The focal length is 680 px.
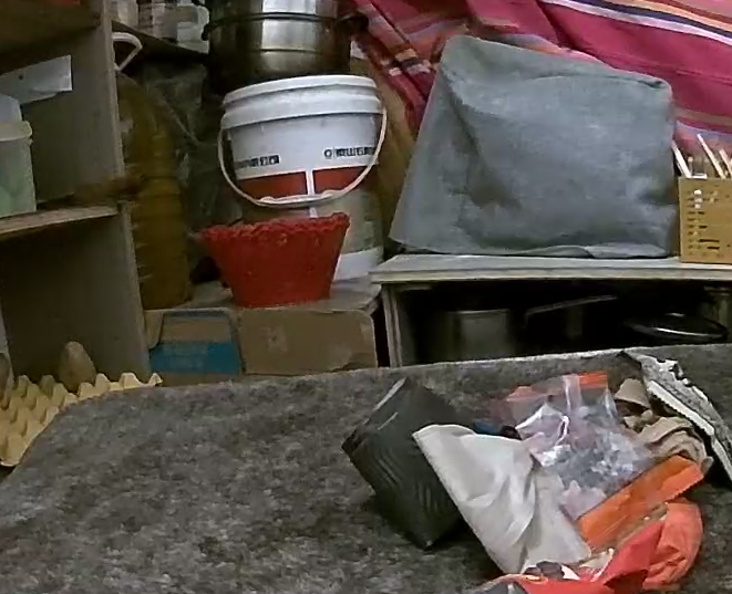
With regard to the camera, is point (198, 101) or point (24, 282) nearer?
point (24, 282)

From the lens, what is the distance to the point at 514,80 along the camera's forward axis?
106.5 cm

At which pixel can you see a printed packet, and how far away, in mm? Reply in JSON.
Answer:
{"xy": [692, 403], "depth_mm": 363}

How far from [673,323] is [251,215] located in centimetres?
73.7

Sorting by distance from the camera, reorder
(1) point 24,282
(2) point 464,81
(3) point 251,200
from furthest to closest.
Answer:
(3) point 251,200
(2) point 464,81
(1) point 24,282

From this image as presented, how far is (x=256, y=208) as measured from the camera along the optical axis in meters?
1.207

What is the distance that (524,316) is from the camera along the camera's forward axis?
3.749 feet

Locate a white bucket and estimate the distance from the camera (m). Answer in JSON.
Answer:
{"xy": [305, 148], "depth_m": 1.173}

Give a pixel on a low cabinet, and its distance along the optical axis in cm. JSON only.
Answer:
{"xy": [609, 303], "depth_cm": 110.0}

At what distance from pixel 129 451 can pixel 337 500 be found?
0.639 ft

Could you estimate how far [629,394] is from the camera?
1.384 feet

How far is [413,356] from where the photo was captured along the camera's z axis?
111.1 centimetres

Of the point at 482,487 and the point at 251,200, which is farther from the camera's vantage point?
the point at 251,200

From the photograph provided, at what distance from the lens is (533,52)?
1.072 metres

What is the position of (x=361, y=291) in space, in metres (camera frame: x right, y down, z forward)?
(-0.007, -0.009, 1.062)

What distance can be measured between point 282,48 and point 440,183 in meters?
0.372

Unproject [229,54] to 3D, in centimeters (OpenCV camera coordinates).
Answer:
(-24.2, -45.5, 119.7)

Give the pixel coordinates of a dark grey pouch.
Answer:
[404,464]

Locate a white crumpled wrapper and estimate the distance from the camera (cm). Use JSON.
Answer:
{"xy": [498, 480], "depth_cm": 30.7}

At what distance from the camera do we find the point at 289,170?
1.180m

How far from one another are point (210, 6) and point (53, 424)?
0.898 meters

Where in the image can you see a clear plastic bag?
(576, 436)

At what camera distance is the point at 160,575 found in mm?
326
